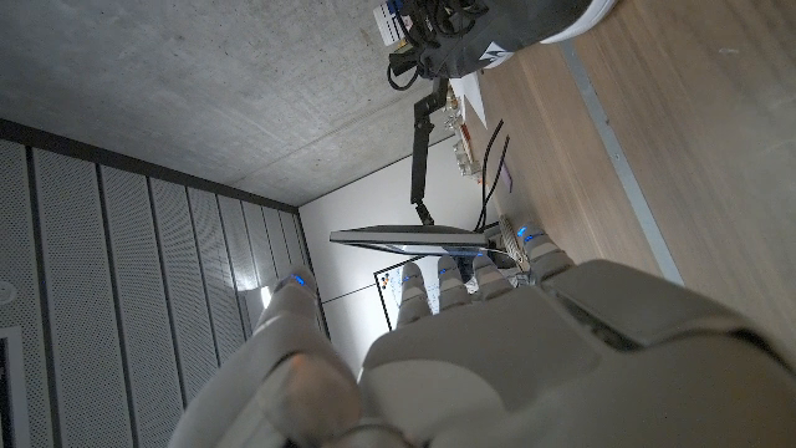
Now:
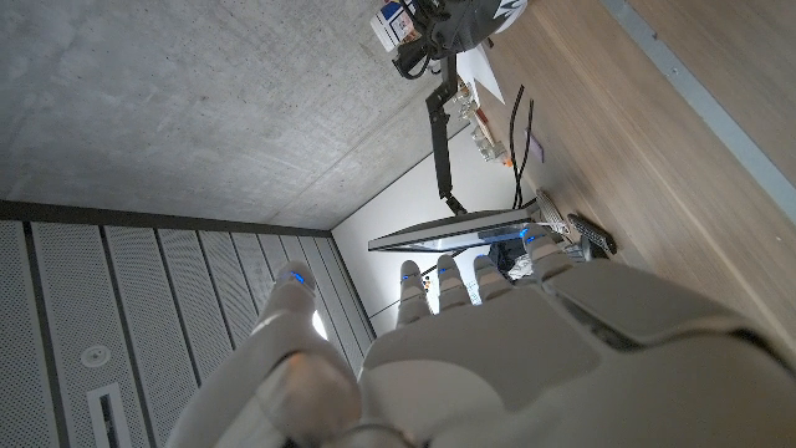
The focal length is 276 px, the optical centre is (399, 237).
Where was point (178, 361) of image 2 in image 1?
[100, 314]
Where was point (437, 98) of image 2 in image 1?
[425, 106]
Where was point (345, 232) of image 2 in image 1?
[312, 212]
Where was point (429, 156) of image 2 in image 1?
[409, 157]
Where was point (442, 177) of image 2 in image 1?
[416, 184]
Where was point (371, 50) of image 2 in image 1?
[370, 38]
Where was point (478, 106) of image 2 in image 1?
[463, 121]
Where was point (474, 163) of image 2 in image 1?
[450, 175]
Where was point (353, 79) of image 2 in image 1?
[348, 61]
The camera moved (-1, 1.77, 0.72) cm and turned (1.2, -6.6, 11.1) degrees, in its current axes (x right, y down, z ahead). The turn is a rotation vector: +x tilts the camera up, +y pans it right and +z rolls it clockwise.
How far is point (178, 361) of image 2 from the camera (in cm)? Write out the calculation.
Same point in image 1: (100, 314)
Lens distortion: small, but non-square pixels can throw off triangulation
Depth ≈ 115.8 cm
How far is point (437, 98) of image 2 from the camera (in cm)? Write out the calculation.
Same point in image 1: (425, 106)
Lens distortion: small, but non-square pixels can throw off triangulation
Depth ≈ 79.2 cm
